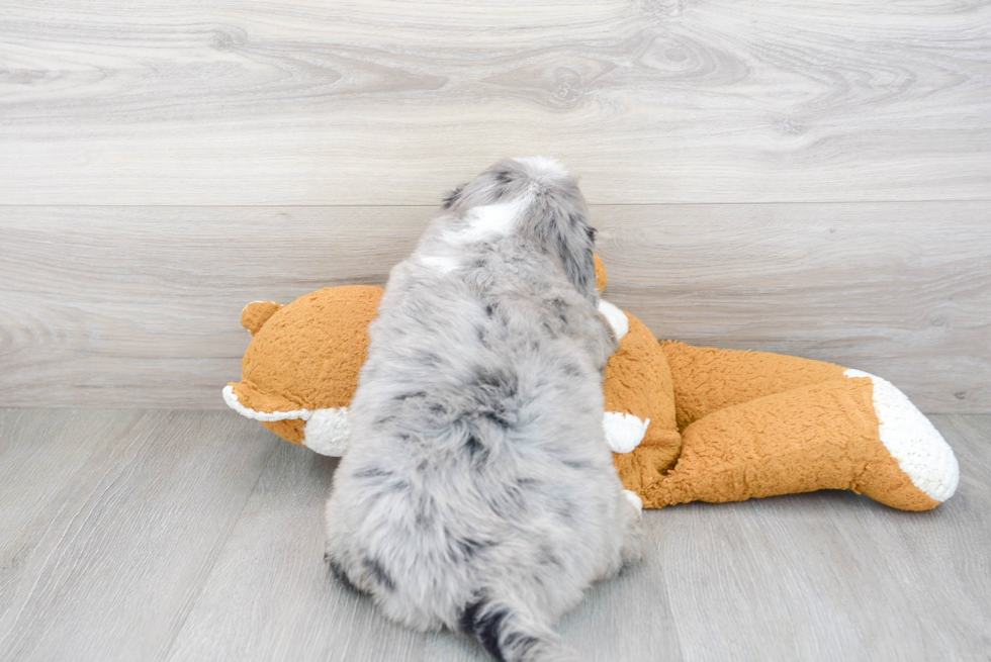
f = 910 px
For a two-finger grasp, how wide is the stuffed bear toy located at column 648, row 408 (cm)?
18.9 cm
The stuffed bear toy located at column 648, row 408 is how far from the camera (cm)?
72.0 cm
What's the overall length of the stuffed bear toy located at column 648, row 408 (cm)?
56.0 cm
